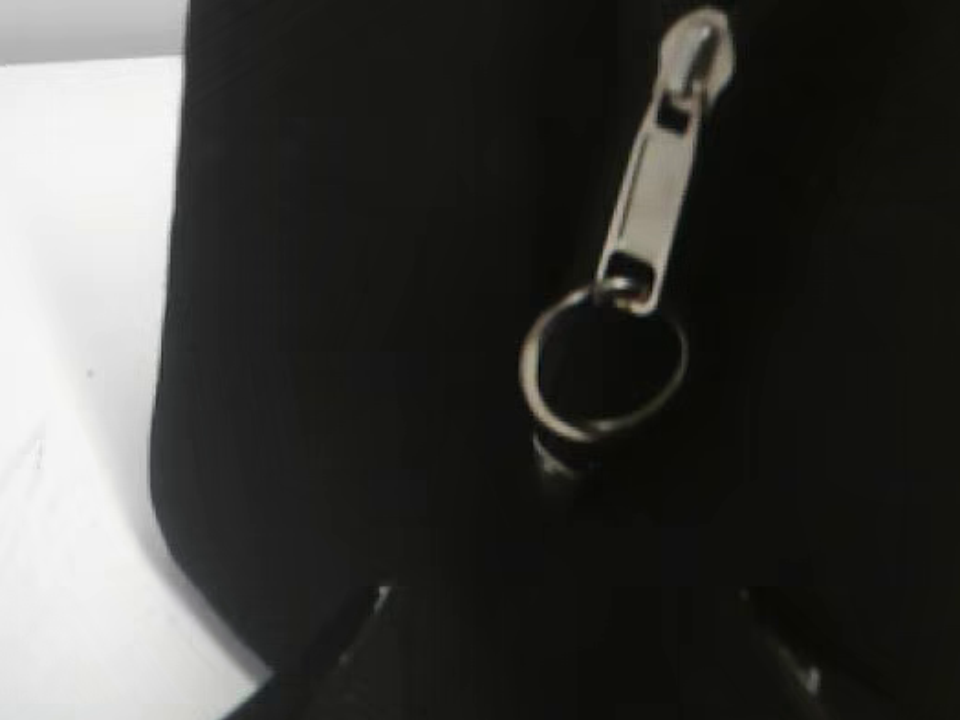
What would it take, sideways and vertically, for the arm to point at the zipper @ (645,220)?

Right: 0.4 inches, up: 2.3 inches

Compute the depth of the zipper @ (645,220) in camera coordinates.

4.5 inches

